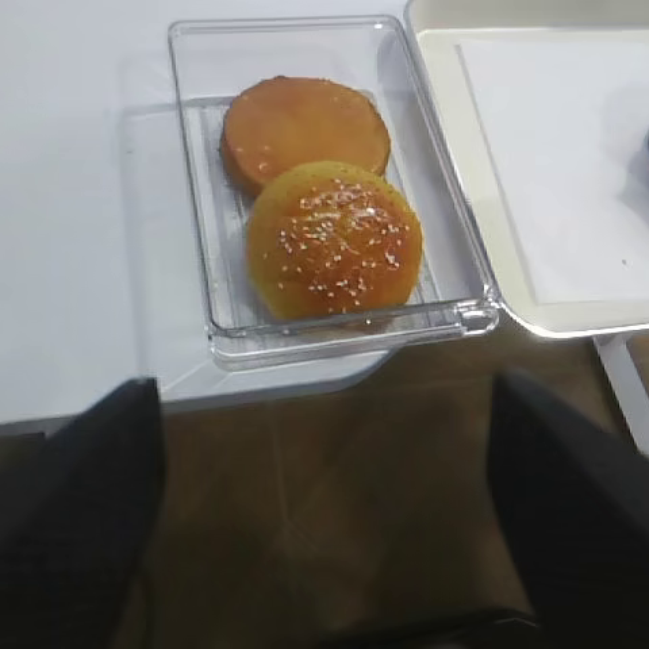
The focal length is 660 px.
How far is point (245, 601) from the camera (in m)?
1.000
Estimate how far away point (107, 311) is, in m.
0.331
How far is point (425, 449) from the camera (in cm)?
113.8
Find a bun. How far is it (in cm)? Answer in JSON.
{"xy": [333, 233], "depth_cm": 31.8}
